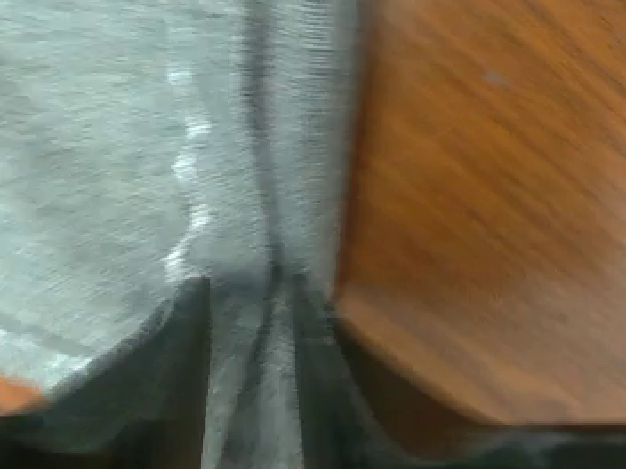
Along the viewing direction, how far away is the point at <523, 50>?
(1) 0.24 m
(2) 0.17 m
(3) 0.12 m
3
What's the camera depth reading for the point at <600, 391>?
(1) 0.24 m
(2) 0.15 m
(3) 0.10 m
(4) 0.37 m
2
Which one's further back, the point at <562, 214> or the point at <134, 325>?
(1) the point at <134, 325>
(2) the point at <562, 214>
1
